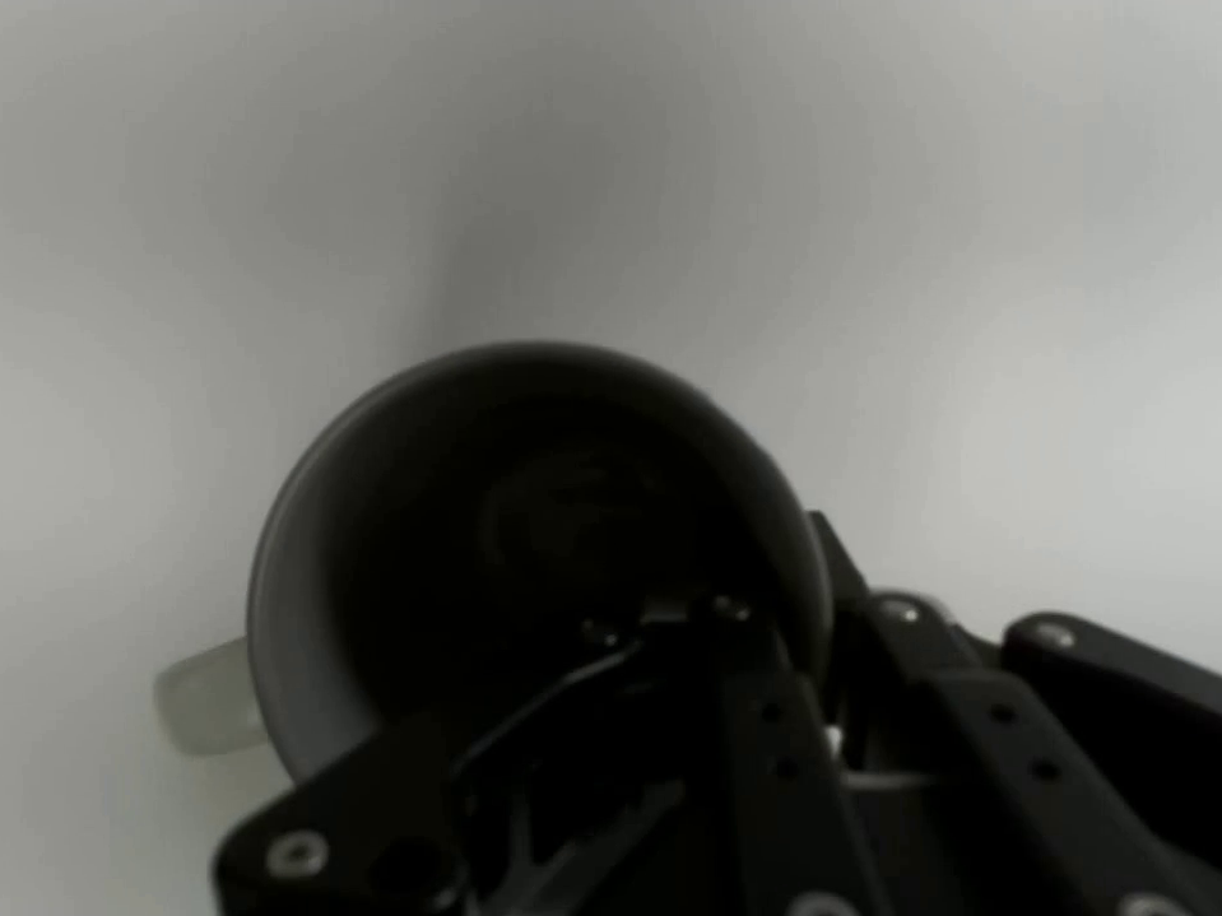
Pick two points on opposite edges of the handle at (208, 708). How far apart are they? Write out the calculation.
Physical size: about 2.8 cm
Endpoints: (196, 654), (219, 753)
Apparent size = sqrt((219 - 196)^2 + (753 - 654)^2) = 102 px
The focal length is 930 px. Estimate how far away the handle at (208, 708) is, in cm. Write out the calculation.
Distance = focal length * physical size / apparent size = 930 * 2.8 / 102 = 25.5 cm
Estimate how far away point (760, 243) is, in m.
0.257
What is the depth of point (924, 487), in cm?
25.5
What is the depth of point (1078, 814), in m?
0.081
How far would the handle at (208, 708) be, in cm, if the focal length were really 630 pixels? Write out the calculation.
Distance = focal length * physical size / apparent size = 630 * 2.8 / 102 = 17.3 cm
